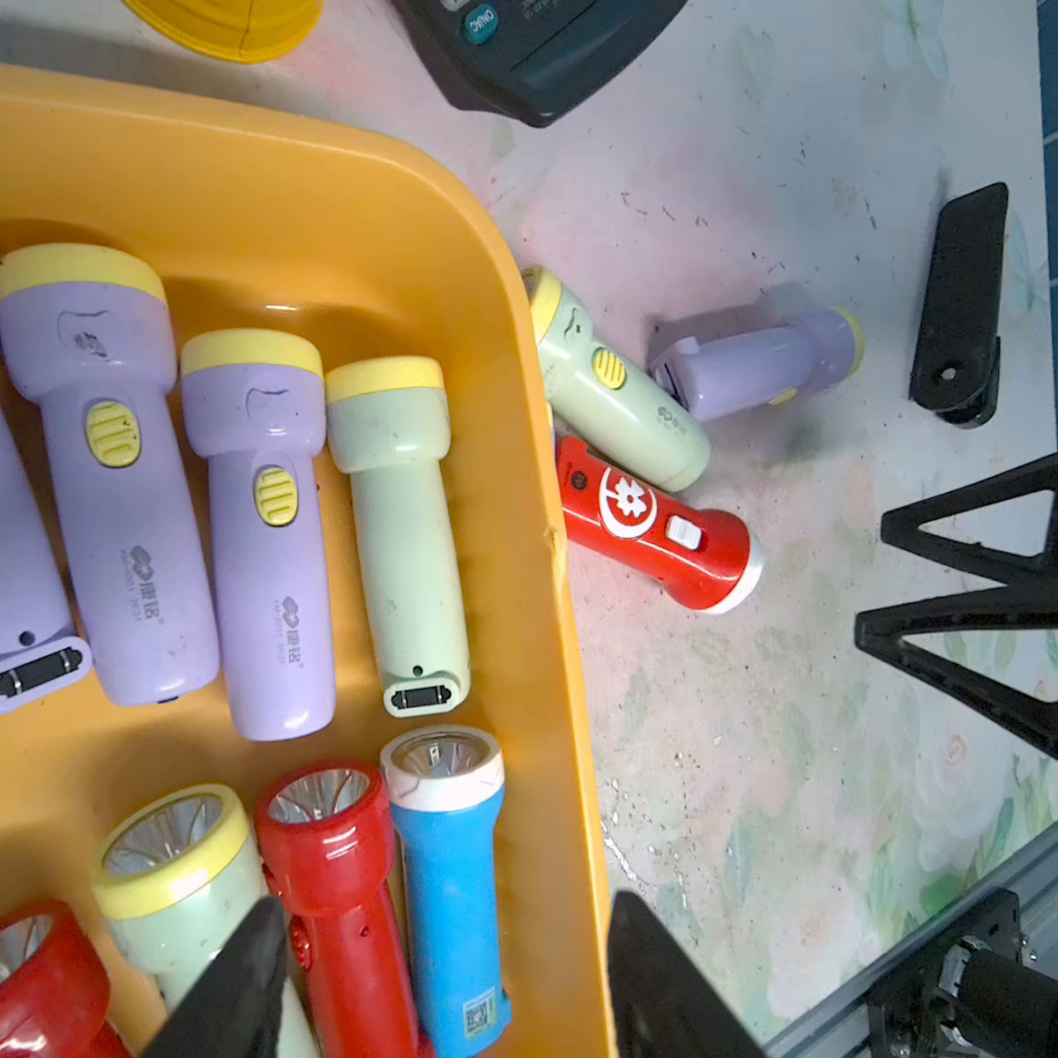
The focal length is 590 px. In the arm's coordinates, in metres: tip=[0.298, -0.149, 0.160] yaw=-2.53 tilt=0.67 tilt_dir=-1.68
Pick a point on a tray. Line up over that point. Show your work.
Tray: pixel (260, 182)
Spot straight below the gripper: (292, 740)
Offset right in the picture ≈ -0.014 m
Offset up in the picture ≈ 0.155 m
Picture right, in the arm's axes = (cos(yaw), sin(yaw)) = (cos(-2.53), sin(-2.53)) = (-0.819, -0.574)
Picture up, in the arm's axes = (-sin(yaw), cos(yaw)) = (0.574, -0.819)
Move = offset right × picture right + offset up × picture up = -0.014 × (-0.819, -0.574) + 0.155 × (0.574, -0.819) = (0.100, -0.119) m
Goal = tip + move = (0.298, -0.149) + (0.100, -0.119) = (0.398, -0.268) m
Distance to move = √(0.100² + (-0.119)²) = 0.155 m
Lined up before the move (within 0.02 m)? 0.155 ≥ 0.02, so no
